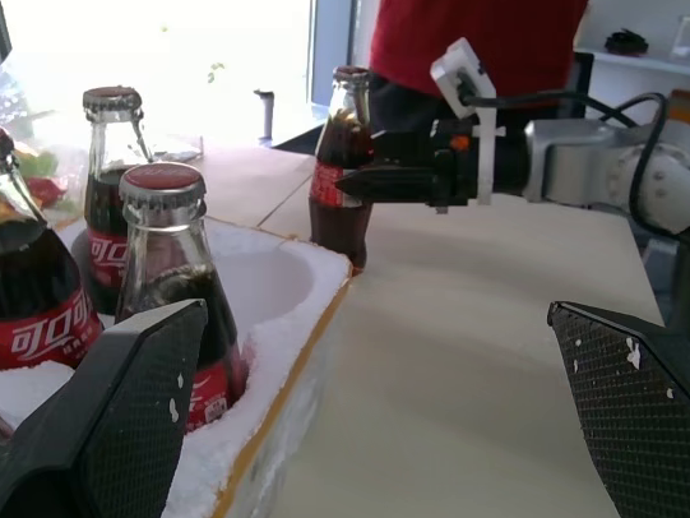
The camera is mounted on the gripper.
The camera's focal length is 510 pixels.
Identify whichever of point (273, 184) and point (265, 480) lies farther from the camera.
point (273, 184)
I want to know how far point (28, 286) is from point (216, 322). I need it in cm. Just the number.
8.3
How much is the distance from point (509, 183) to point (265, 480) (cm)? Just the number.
26.3
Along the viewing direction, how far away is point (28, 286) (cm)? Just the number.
20.4
